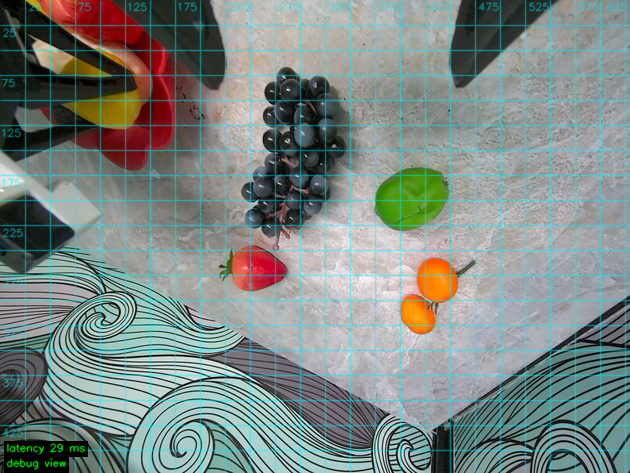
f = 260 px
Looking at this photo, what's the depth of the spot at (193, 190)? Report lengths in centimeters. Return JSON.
{"estimate_cm": 38.1}
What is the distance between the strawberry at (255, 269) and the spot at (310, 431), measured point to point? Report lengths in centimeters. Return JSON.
{"estimate_cm": 33.8}
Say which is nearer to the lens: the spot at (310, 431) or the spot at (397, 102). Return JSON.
{"estimate": "spot at (397, 102)"}
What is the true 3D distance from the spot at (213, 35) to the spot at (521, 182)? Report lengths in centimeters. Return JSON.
{"estimate_cm": 25.2}
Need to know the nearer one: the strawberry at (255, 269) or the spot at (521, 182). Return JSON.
{"estimate": "spot at (521, 182)"}
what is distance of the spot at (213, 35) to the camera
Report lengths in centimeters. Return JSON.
{"estimate_cm": 8.8}
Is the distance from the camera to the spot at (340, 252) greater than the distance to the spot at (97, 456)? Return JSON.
{"estimate": false}
